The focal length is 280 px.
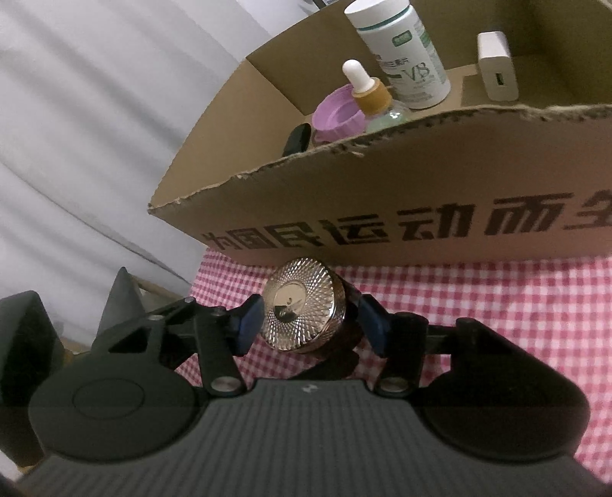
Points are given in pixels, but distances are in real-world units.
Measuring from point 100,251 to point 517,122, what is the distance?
117.4 cm

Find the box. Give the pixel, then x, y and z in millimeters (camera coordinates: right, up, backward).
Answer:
(383, 191), at (29, 20, -112)

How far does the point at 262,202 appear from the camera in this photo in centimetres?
14.4

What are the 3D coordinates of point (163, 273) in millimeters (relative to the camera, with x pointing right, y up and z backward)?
(-600, -131, -1057)

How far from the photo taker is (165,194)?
221 millimetres

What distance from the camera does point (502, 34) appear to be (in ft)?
0.547

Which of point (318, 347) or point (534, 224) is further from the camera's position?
point (318, 347)

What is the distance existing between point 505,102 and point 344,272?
19.9cm

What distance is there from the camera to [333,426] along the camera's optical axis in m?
0.046

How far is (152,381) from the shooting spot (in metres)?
0.053

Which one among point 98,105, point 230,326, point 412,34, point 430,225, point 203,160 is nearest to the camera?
point 230,326

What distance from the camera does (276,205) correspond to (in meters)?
0.144

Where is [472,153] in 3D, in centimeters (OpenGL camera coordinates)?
(5.2, 2.8, -7.9)

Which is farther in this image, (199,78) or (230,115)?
(199,78)

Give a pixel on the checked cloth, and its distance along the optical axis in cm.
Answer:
(497, 306), 12.8 cm

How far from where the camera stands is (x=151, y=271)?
40.23 inches

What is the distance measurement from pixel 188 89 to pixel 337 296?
1314 millimetres

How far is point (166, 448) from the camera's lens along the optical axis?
37mm

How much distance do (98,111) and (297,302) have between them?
3.869 feet
